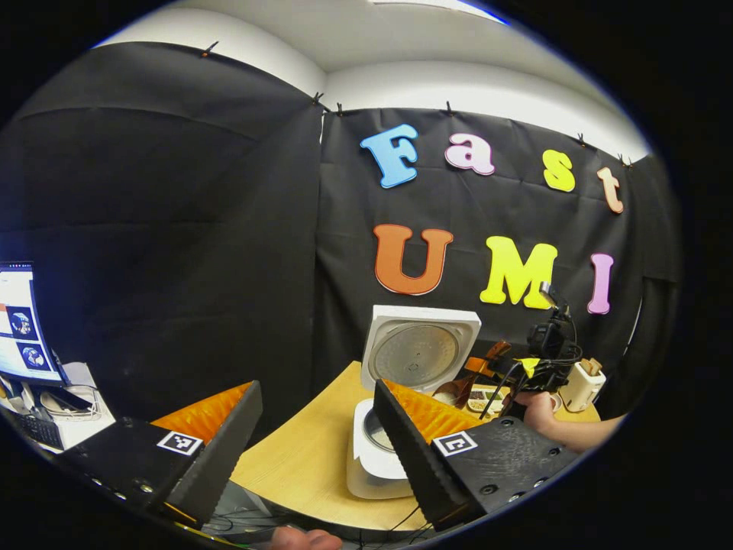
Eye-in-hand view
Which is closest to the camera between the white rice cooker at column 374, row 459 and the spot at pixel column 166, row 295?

The white rice cooker at column 374, row 459.

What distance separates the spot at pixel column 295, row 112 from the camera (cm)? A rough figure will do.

About 77 cm.

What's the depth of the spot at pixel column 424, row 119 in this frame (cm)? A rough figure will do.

About 87 cm.

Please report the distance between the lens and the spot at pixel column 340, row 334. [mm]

About 1001 mm.

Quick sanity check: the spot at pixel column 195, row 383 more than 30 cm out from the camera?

Yes.

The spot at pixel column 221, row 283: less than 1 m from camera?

Yes.

